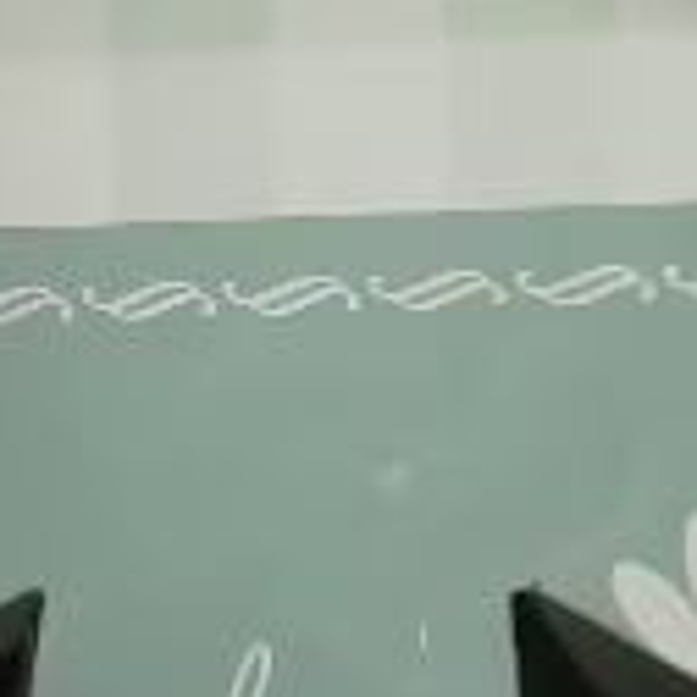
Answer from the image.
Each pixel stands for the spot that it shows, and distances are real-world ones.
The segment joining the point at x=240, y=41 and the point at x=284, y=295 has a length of 6 cm.
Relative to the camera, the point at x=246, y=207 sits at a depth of 31 cm.
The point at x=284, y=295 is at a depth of 31 cm.
